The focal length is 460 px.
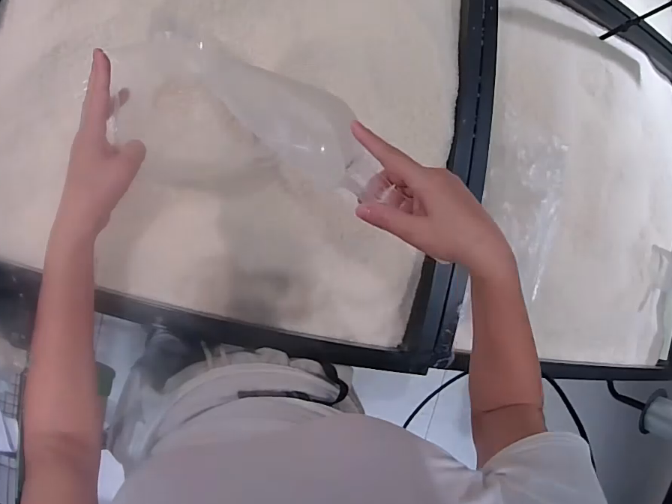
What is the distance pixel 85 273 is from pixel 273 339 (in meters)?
0.297

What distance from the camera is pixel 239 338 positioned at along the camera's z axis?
0.585m

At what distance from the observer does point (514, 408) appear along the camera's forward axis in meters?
0.401

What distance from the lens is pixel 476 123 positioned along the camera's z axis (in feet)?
2.303

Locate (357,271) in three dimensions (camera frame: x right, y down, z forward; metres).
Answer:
(0.032, 0.028, 0.687)

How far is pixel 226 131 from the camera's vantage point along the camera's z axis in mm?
572

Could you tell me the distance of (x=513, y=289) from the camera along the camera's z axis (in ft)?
1.288

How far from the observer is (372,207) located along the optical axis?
40.5 centimetres

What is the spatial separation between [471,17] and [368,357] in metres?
0.584

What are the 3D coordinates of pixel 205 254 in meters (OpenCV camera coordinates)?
(-0.175, 0.004, 0.608)

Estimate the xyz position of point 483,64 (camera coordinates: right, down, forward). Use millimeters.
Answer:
(258, -306, 708)

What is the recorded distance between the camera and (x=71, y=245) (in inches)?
13.25

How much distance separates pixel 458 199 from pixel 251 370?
0.290 m

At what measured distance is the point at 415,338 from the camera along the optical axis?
70.5 cm

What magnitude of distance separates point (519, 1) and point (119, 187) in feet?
2.898

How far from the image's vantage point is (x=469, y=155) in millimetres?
697

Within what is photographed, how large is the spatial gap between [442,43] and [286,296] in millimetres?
494
